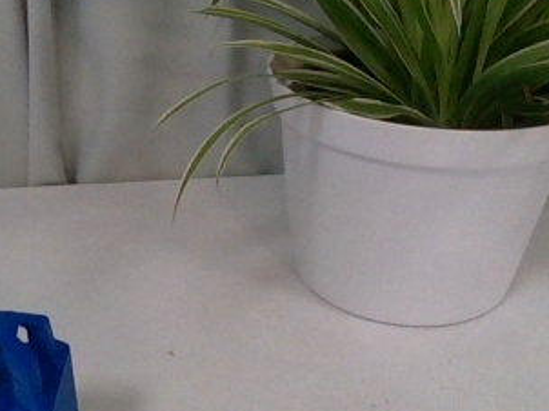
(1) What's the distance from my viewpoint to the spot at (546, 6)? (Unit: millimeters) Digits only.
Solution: 370
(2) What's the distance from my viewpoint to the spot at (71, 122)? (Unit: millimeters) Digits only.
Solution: 548
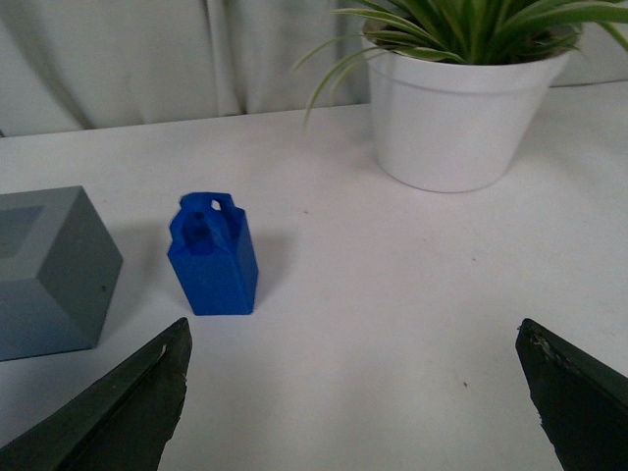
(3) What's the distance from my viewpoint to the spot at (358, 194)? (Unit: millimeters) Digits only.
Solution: 392
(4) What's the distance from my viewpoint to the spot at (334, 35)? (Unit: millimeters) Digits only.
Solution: 470
